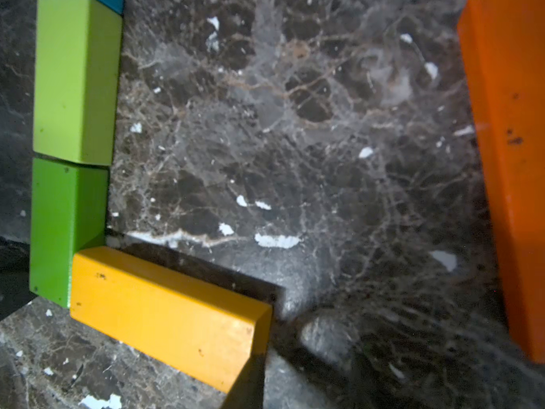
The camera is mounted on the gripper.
- i need the depth for the yellow bar located at column 170, row 317
- 106 mm
- Along the viewing direction, how far away is point column 429, row 95?
- 78 mm
- How far does the camera sit from point column 459, row 387?
- 77 mm
- What's the distance from my viewpoint to point column 528, row 282?
- 58 mm
- Looking at this photo, what's the depth of point column 393, row 296?
- 85 mm
- How far away does point column 186, row 234 sit from the point where this was shot?
- 120 mm
- Is point column 168, row 136 less than 50 mm from the camera? True or false?
- false
